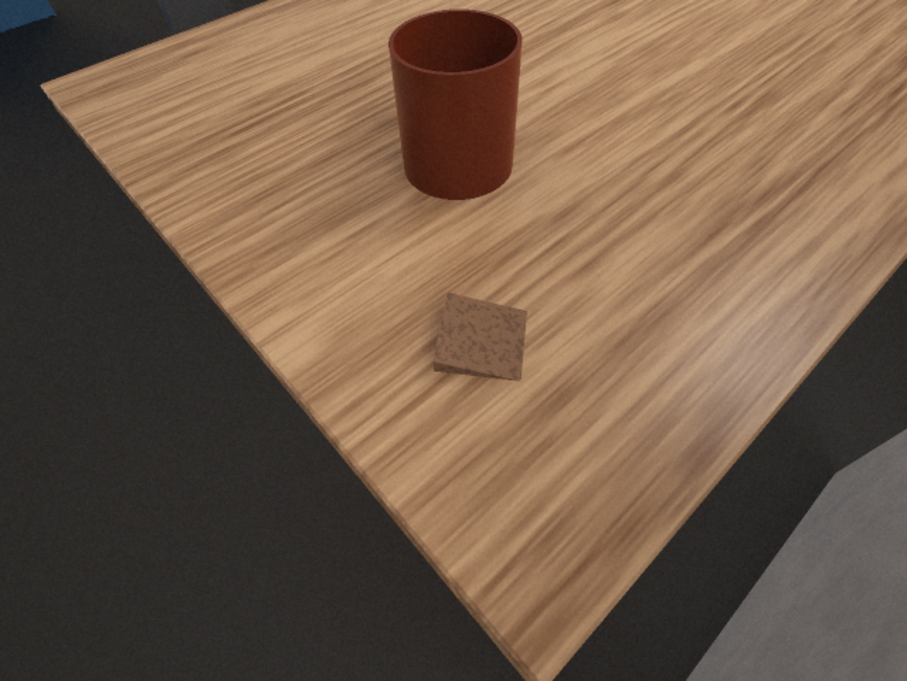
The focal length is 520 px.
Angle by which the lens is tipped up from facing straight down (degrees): 35
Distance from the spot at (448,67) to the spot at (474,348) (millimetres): 226
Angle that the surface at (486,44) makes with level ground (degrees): 90
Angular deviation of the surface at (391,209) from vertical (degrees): 90
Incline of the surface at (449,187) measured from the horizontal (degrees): 90
